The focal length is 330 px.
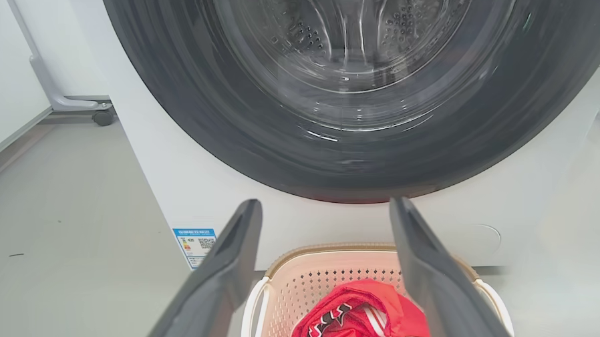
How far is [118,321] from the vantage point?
0.474 meters

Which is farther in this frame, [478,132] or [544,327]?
[544,327]

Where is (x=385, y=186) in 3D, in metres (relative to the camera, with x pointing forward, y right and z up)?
(0.401, 0.107, -0.023)

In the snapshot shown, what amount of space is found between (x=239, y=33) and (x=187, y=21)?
56 millimetres

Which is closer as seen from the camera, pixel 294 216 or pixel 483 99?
pixel 483 99

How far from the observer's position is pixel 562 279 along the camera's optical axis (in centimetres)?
60.3

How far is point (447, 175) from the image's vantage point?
37.6cm

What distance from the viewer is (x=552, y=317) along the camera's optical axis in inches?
21.32

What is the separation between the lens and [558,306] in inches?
22.00

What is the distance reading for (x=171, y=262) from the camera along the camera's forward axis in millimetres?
557

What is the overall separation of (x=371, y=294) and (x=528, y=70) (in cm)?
31.8

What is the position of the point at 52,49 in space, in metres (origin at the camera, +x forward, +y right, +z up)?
(1.022, -0.756, 0.364)

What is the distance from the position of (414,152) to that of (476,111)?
8.0 cm

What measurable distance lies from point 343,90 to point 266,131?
0.107 m

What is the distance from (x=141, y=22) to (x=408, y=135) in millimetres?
312

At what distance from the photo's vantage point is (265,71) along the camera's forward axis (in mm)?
399

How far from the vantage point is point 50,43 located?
1009mm

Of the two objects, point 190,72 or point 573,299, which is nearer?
point 190,72

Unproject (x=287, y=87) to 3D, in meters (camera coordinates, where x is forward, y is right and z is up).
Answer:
(0.404, -0.014, 0.099)

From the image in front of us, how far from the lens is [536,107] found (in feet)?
1.054

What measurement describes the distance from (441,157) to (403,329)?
22.0 centimetres
